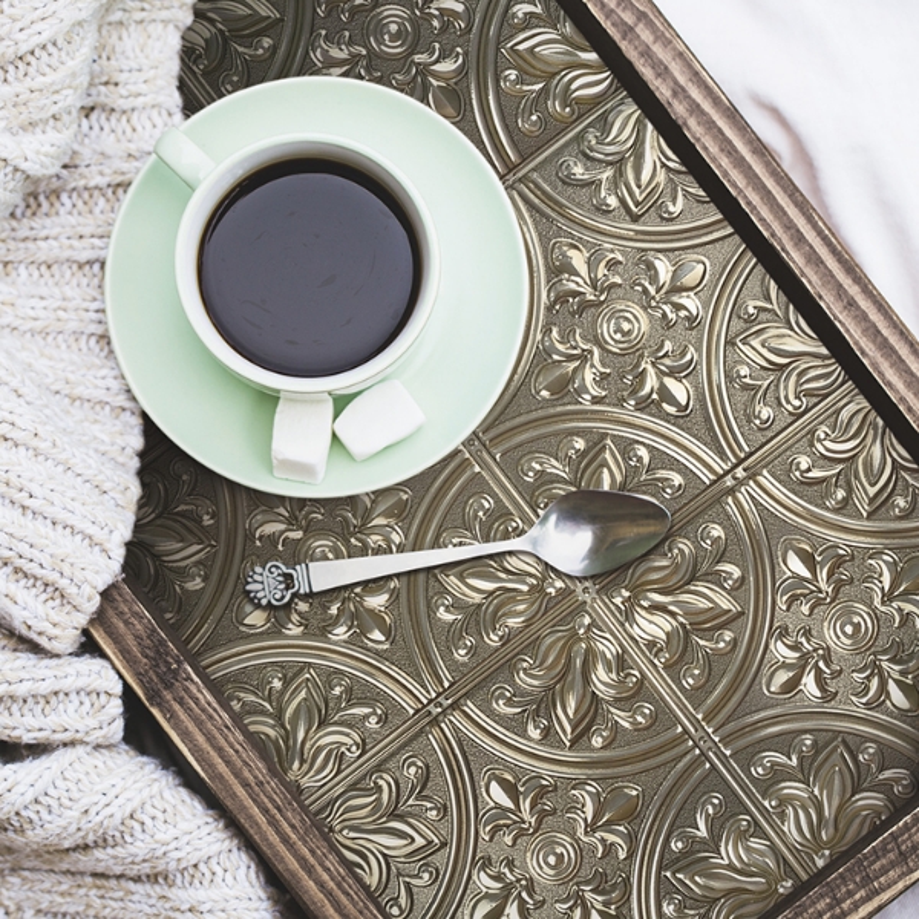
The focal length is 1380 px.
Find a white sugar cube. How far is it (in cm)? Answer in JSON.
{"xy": [379, 418], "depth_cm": 44.6}
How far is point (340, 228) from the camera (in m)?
0.458
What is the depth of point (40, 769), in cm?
45.0
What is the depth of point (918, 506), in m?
0.472
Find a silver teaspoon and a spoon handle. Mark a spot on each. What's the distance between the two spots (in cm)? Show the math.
Silver teaspoon: at (549, 539), depth ≈ 46.7 cm
Spoon handle: at (359, 570), depth ≈ 46.6 cm
Difference across the image ≈ 6.5 cm
Depth difference = 46.7 - 46.6 = 0.1 cm
Total distance = √(difference across the image² + depth difference²) = √(6.5² + 0.1²) = 6.5 cm
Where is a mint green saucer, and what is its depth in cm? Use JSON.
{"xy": [431, 365], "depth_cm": 45.7}
